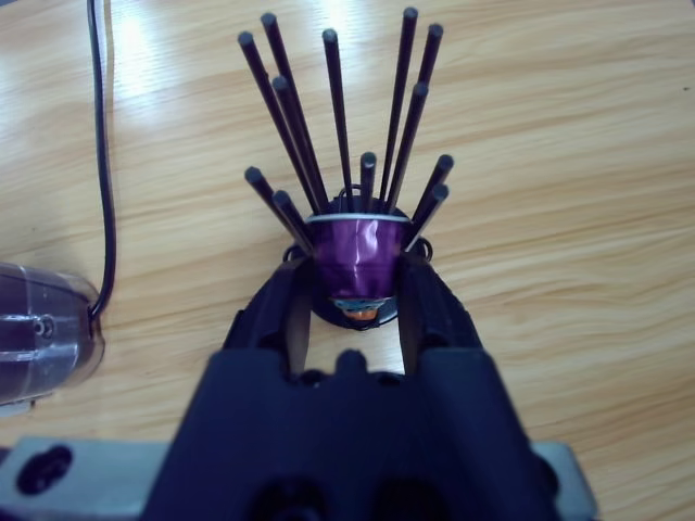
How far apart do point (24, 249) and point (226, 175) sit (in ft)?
0.62

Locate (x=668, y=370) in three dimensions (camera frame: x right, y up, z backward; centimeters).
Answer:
(25.1, -7.7, -25.2)

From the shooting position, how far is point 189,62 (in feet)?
0.97

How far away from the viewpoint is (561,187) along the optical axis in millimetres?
274

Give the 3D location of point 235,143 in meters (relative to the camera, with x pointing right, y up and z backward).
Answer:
(-0.106, 0.116, -0.285)

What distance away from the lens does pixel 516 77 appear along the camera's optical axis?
0.29m

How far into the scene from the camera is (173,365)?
258 millimetres

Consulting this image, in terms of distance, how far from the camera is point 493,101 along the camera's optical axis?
0.938 feet

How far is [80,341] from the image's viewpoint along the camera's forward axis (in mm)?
239

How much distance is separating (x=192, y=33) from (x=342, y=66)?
0.15 meters

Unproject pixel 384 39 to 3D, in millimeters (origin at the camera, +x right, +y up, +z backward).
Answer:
(27, 218, -296)

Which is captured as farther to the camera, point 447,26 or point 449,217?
point 447,26

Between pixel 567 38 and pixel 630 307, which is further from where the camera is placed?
pixel 567 38

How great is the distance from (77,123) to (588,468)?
52.3 centimetres

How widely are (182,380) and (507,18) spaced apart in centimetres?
43.0

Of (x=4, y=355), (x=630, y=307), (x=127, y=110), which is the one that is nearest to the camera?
(x=4, y=355)

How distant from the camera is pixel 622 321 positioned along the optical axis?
258 millimetres

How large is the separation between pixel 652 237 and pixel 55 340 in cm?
46.6

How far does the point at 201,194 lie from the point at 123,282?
0.10 meters

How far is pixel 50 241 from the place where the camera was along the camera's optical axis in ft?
0.90

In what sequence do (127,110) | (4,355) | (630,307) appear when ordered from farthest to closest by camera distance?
1. (127,110)
2. (630,307)
3. (4,355)

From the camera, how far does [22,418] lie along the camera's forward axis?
0.25 meters

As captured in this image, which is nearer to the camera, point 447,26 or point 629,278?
point 629,278
